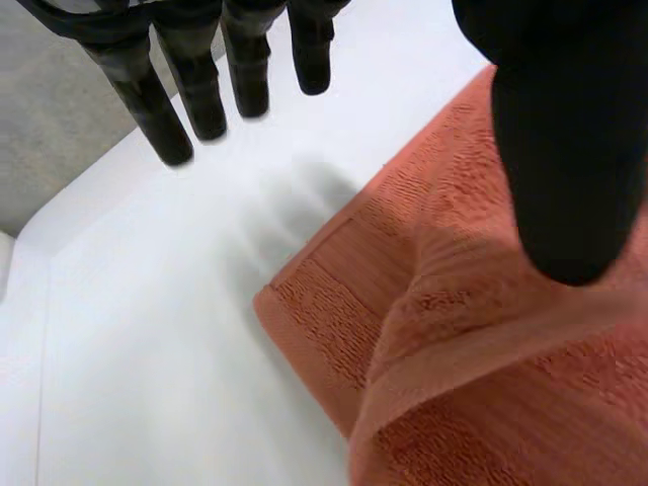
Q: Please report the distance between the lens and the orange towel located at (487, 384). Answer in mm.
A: 125
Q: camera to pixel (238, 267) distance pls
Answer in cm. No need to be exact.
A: 24
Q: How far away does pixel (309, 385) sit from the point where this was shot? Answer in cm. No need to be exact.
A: 17
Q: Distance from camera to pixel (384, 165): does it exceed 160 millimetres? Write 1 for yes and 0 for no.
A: 1
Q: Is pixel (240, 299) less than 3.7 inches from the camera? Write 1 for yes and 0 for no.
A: 0
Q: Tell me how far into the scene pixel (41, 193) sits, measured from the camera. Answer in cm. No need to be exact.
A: 49
